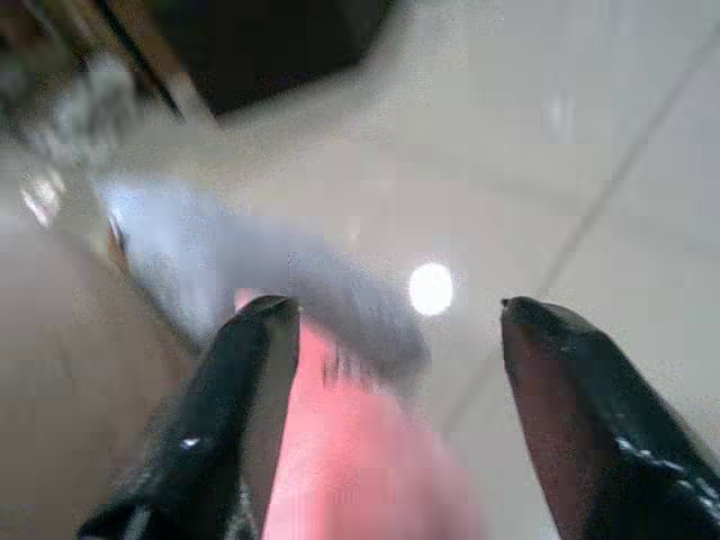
**Determine whether the spot at pixel 237,344 is positioned at a distance of less than 0.04 meters from the camera.**
no

**Determine whether the spot at pixel 147,332 is positioned at a distance of less than 0.8 meters from the camera.**
yes

**Determine whether the spot at pixel 594,372 is positioned at a distance of less than 0.03 meters from the camera.**
no

**Determine whether the spot at pixel 329,286 is positioned at a distance of less than 1 meter from the camera.**
yes

